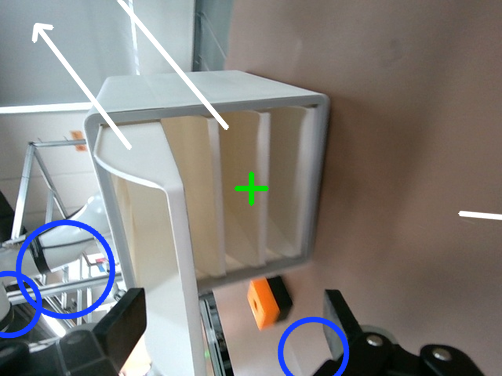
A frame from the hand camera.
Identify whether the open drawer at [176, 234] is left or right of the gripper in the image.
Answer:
To grasp the open drawer at [176, 234], the jaws have to slide left.
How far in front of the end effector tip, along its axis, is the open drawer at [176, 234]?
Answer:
In the gripper's forward direction, the gap from the tips to the open drawer at [176, 234] measures 66 mm.
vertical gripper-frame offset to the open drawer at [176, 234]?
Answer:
The up/down move of the end effector in its own frame that lines it up with the open drawer at [176, 234] is 24 mm up.
